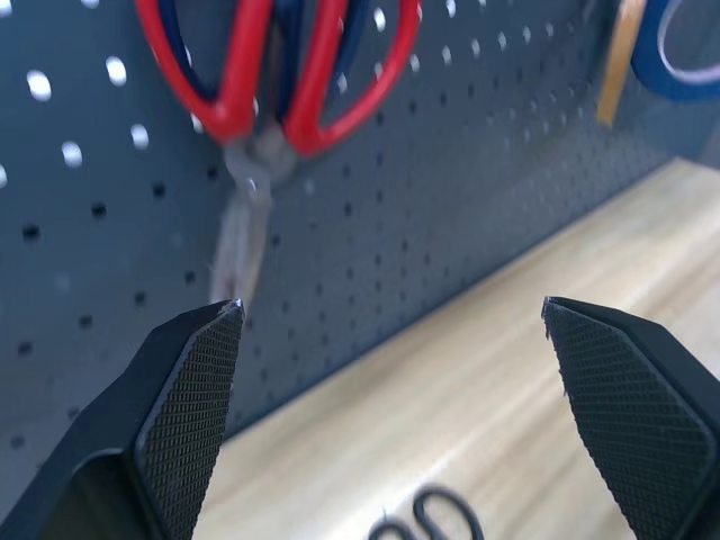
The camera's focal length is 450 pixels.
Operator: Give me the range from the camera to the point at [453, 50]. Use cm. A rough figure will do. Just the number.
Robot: 24
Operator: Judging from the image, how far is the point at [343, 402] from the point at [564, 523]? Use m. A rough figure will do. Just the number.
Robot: 0.16
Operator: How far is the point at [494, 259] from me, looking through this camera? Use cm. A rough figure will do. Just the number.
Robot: 41
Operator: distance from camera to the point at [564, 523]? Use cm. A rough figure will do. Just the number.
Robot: 27
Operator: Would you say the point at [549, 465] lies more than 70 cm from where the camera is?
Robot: No
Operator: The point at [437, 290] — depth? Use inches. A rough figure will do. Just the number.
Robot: 15
